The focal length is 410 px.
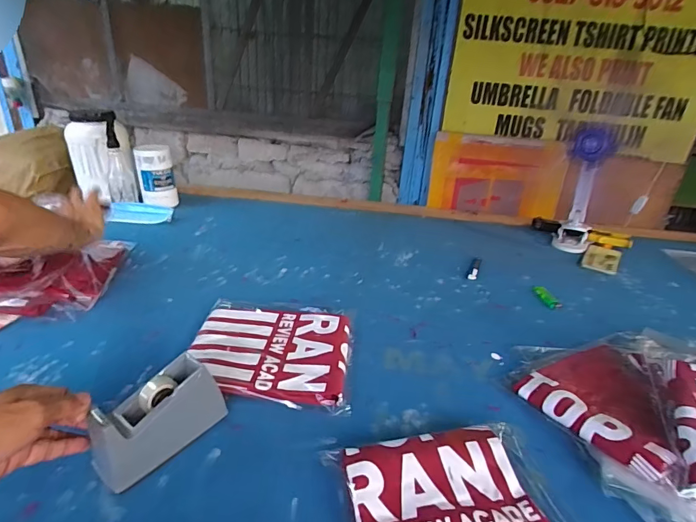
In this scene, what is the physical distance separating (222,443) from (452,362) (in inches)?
14.24

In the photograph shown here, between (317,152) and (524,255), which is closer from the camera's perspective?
(524,255)

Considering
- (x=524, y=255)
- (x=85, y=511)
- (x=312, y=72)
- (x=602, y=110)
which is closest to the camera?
(x=85, y=511)

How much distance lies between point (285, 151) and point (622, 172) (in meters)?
1.122

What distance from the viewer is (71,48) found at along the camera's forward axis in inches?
59.93

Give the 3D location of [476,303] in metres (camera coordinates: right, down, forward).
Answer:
(0.259, 0.085, 0.829)

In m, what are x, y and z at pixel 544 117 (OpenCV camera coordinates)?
(0.633, -0.462, 1.323)

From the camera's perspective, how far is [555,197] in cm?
137.2

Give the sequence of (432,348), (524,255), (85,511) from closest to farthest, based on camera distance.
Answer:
(85,511), (432,348), (524,255)

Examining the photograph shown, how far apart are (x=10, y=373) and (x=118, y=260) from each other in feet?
1.096

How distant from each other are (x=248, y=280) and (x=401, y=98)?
0.928 metres

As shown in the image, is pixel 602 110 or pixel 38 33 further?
pixel 38 33

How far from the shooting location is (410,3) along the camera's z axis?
1.297 m

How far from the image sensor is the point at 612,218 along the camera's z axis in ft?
4.394

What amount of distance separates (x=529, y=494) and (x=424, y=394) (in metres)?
0.182

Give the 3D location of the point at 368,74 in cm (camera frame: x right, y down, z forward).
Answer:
(7.1, -65.7, 144.1)

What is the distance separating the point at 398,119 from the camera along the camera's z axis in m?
1.462

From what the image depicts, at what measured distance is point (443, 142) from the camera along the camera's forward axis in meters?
1.389

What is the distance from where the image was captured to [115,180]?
3.658 ft

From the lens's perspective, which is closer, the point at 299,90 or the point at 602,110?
the point at 602,110

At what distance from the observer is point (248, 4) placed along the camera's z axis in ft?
4.594

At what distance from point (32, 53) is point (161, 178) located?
2.967 feet

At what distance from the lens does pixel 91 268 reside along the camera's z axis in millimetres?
760
